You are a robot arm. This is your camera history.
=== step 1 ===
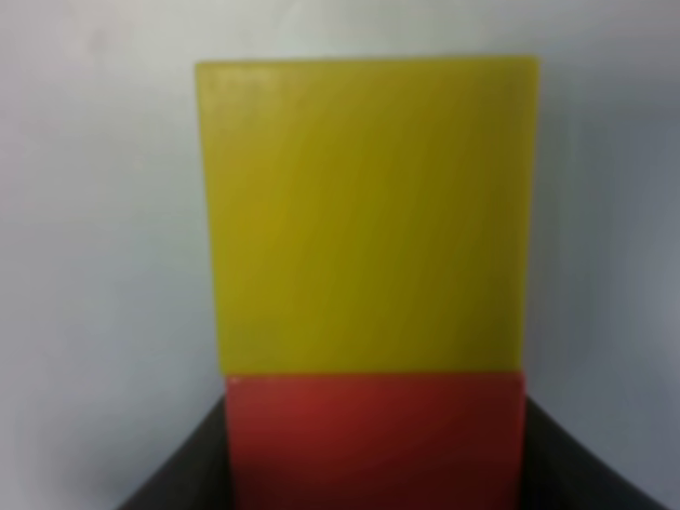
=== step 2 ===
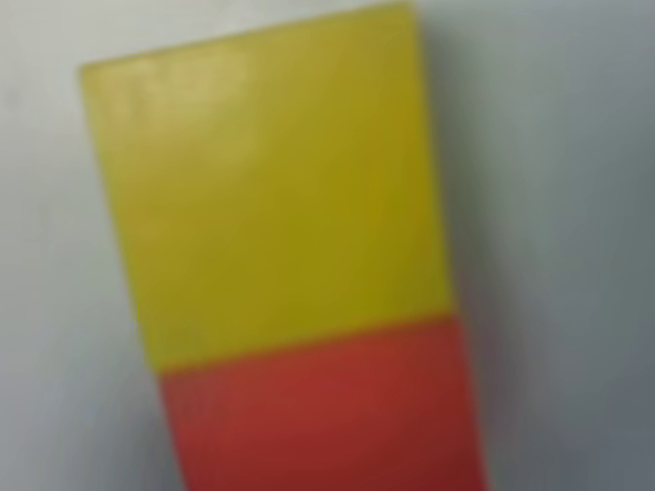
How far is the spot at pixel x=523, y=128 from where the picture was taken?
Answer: approximately 144 mm
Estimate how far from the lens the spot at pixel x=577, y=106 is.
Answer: approximately 143 mm
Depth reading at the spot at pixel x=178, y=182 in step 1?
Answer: approximately 126 mm
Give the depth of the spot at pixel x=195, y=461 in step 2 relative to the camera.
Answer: approximately 134 mm
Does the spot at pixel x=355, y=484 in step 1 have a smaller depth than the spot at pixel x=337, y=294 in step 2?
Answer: yes
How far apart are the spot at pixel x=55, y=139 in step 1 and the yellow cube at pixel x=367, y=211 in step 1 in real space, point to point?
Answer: approximately 65 mm
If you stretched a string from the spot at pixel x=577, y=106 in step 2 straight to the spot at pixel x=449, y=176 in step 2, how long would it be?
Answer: approximately 20 mm
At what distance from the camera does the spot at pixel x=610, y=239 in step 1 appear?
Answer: approximately 126 mm
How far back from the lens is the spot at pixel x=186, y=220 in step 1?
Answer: approximately 128 mm
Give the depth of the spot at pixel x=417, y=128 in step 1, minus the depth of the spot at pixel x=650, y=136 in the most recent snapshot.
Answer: -52 mm
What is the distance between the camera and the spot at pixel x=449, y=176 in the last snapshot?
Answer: approximately 146 mm
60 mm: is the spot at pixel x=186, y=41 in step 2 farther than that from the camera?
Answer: yes
